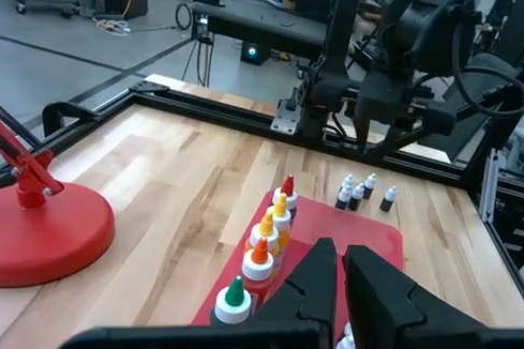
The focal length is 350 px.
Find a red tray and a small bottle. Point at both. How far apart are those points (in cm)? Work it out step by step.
Red tray: at (323, 222), depth ≈ 53.7 cm
Small bottle: at (231, 304), depth ≈ 26.7 cm
Offset in the image plane ≈ 8.9 cm
Depth offset = 53.7 - 26.7 = 27.0 cm
Straight-line distance = √(offset in the image plane² + depth offset²) = √(8.9² + 27.0²) = 28.4 cm
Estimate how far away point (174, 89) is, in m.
0.775
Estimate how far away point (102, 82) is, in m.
2.720
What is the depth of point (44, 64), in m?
2.728
